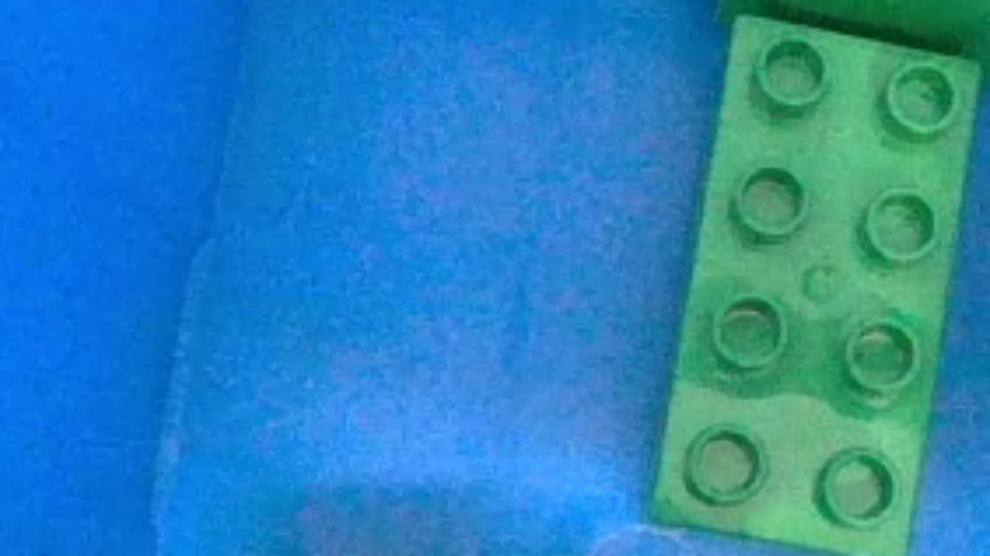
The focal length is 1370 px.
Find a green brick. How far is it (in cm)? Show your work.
Position in the image: (844, 138)
Opposite edges: (777, 539), (863, 39)
Apparent size = √((863 - 777)² + (539 - 39)²) = 507 px
Actual size ≈ 6.1 cm
Depth = focal length · actual size / apparent size = 1370 · 6.1 / 507 = 16.5 cm
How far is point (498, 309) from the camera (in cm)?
18.0
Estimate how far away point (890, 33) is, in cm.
17.1
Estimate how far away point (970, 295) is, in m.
0.18
